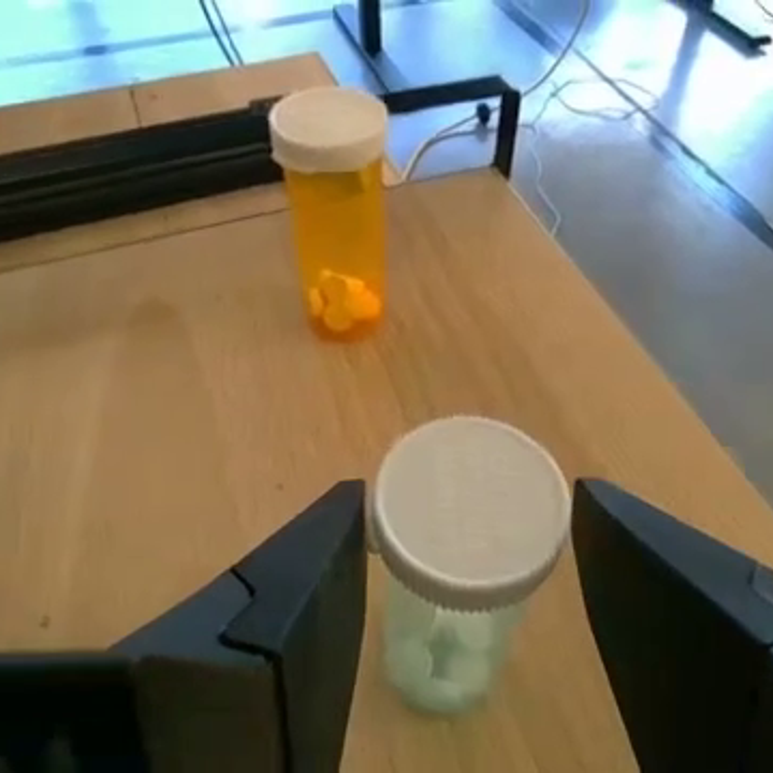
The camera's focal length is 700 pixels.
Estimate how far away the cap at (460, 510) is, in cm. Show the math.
True size ~ 2.5 cm
Edge pixels: (375, 482), (561, 544)
Size in pixels = sqrt((561 - 375)**2 + (544 - 482)**2) = 196 px
Depth = focal length * true size / size in pixels = 700 * 2.5 / 196 = 8.9 cm
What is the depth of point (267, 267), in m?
0.212
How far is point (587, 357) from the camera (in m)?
0.191
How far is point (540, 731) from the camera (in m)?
0.130
